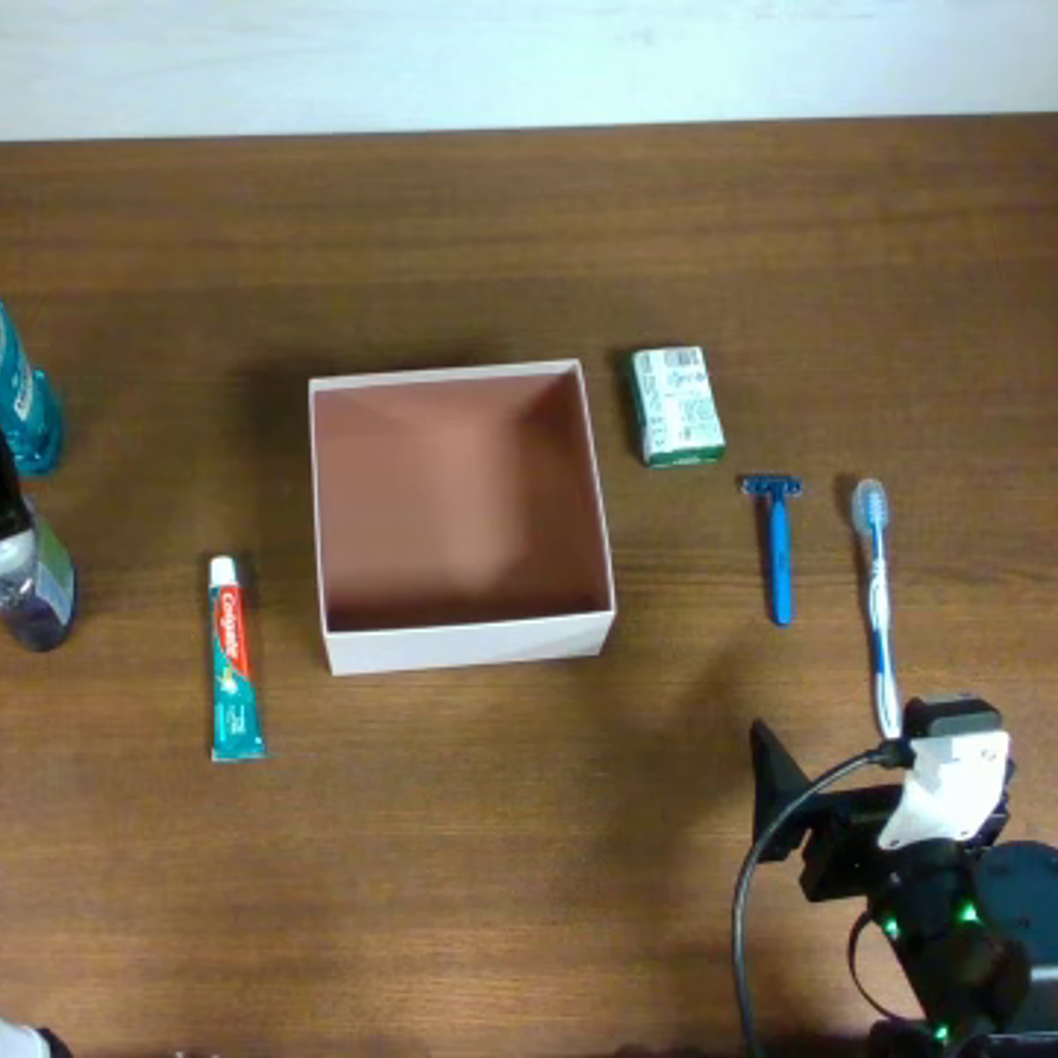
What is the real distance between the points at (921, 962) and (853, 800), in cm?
8.6
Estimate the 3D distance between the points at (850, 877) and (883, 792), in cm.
5.2
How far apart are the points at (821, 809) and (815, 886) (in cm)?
4.6
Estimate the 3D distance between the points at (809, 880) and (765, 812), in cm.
4.7
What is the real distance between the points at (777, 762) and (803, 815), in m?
0.036
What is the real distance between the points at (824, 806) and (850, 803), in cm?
1.4
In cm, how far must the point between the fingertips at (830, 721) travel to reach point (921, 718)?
5.2
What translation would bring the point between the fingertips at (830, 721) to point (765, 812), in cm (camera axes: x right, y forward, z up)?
-4.7, -3.5, -4.7
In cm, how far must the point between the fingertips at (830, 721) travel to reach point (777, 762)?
7.5
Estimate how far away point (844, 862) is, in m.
0.718
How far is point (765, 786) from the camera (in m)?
0.772
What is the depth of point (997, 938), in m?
0.599
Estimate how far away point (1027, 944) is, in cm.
58.3
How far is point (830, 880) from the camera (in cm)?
72.8
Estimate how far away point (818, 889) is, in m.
0.732
